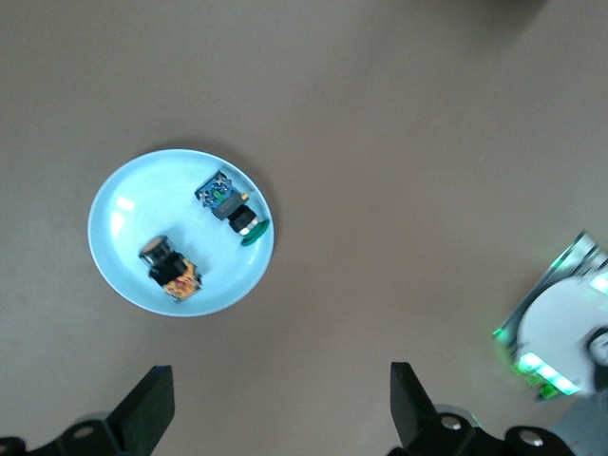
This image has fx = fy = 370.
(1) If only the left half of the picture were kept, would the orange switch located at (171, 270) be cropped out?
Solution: no
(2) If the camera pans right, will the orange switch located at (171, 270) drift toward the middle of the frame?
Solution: no
